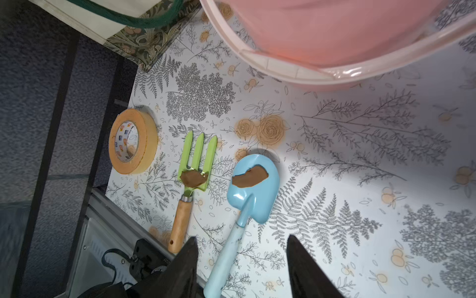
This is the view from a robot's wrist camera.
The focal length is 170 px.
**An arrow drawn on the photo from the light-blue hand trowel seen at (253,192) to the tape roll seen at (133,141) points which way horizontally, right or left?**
left

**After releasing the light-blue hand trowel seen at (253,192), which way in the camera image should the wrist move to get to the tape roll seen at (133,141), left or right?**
left

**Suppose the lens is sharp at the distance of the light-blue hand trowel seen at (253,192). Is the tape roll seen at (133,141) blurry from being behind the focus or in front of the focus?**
behind the focus

